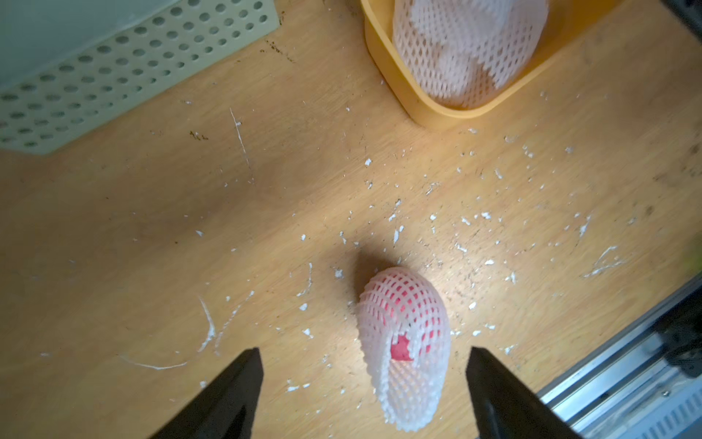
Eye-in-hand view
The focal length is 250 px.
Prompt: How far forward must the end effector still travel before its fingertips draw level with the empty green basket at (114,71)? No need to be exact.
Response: About 7 inches

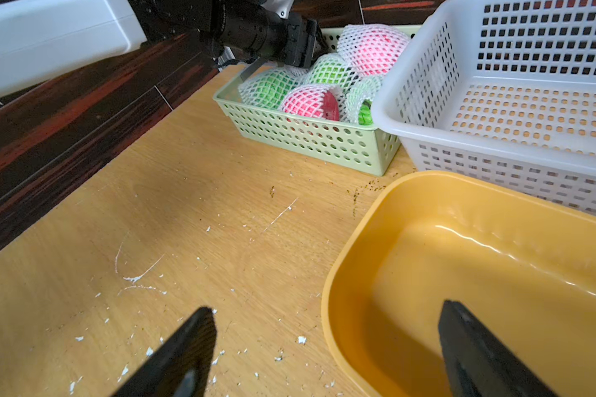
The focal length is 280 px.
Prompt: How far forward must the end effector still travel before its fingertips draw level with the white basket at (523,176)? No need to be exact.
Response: About 5 inches

